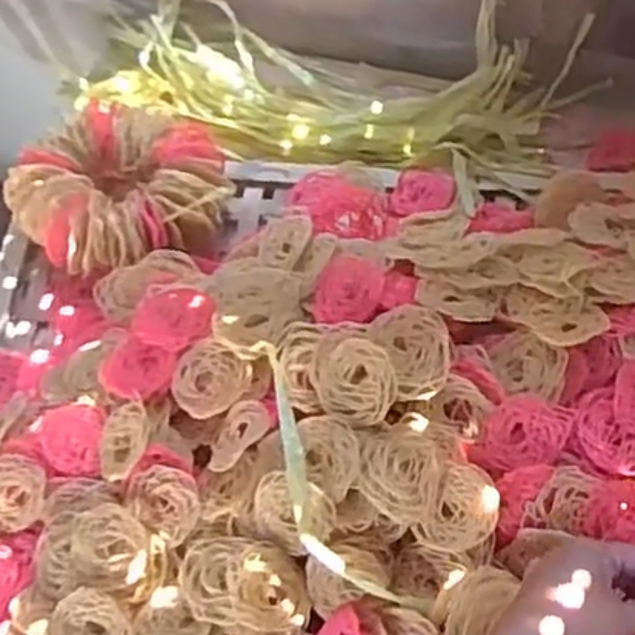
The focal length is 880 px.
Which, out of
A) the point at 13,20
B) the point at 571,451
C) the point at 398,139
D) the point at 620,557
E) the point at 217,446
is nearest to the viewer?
the point at 620,557

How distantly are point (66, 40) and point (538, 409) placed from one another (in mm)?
763

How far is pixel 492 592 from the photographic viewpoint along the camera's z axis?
59.1cm

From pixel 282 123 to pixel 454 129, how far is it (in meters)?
0.182

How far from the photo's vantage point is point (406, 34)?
3.318ft

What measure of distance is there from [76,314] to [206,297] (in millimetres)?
161

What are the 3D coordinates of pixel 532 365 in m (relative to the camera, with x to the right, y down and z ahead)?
(0.165, 0.037, 0.654)

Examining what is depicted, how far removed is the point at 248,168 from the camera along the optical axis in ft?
3.093

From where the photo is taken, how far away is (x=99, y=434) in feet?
2.545

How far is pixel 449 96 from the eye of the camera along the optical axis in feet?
3.026

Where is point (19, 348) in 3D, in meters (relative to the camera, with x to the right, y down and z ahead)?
(-0.277, 0.034, 0.919)

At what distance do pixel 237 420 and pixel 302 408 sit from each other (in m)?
0.057

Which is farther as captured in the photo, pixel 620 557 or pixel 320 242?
pixel 320 242

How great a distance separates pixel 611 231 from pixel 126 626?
19.63 inches

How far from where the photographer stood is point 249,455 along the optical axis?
27.17 inches

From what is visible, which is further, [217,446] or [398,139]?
[398,139]

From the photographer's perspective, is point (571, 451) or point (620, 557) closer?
point (620, 557)

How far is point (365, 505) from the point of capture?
64.8cm

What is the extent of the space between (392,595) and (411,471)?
9.5 cm

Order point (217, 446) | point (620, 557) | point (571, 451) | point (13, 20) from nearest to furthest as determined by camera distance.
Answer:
point (620, 557), point (571, 451), point (217, 446), point (13, 20)

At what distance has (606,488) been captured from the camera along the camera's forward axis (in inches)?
23.97

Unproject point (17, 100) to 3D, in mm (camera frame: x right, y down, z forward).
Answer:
(-394, -289, 1344)

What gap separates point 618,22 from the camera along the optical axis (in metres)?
0.928
